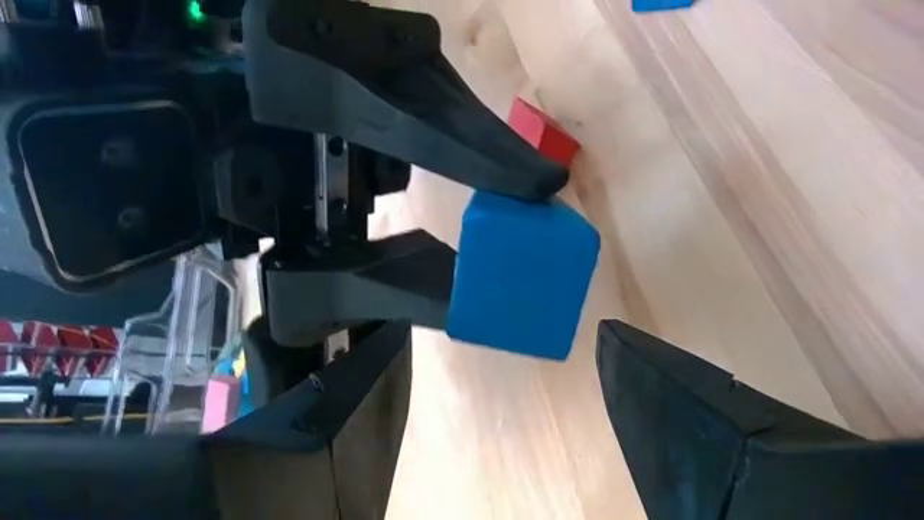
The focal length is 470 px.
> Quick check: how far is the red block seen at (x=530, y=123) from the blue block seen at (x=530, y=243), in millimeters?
134 mm
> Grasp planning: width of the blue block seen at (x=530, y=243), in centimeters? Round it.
3 cm
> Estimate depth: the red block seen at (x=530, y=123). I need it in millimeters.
212 mm
